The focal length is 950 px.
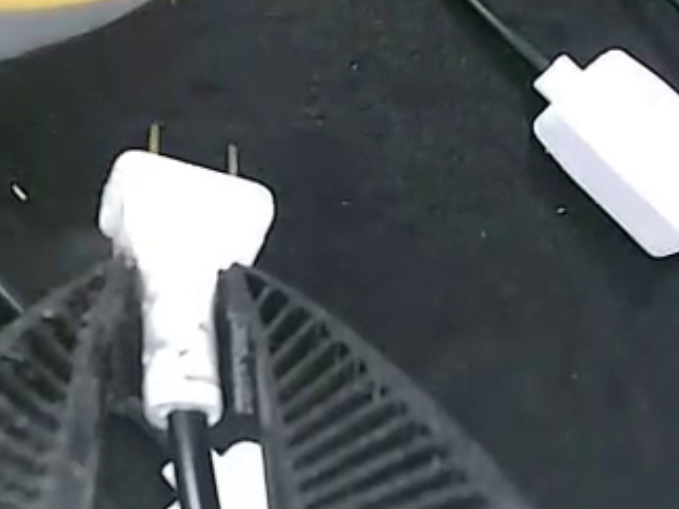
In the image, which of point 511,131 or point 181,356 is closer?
point 181,356

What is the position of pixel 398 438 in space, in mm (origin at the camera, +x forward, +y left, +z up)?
(98, -6, -18)

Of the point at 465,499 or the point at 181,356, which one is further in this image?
the point at 181,356

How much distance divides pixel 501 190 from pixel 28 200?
11.9cm

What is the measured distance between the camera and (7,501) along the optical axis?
0.285 ft

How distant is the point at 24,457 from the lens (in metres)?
0.092

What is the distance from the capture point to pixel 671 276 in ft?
0.860

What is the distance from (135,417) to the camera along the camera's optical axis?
0.219m

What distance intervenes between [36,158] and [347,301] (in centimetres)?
8.2

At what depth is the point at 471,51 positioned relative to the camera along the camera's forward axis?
253 millimetres

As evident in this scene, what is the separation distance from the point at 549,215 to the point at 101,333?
16.6cm

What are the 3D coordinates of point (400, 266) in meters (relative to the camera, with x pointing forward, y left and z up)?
(0.241, -0.015, -0.003)

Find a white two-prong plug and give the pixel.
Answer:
(190, 217)

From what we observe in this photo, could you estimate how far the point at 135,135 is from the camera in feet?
0.741

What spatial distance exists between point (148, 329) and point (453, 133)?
14.1cm

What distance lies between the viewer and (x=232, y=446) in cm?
22.2

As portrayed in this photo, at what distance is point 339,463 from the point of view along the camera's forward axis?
95 millimetres

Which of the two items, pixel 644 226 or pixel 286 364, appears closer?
pixel 286 364
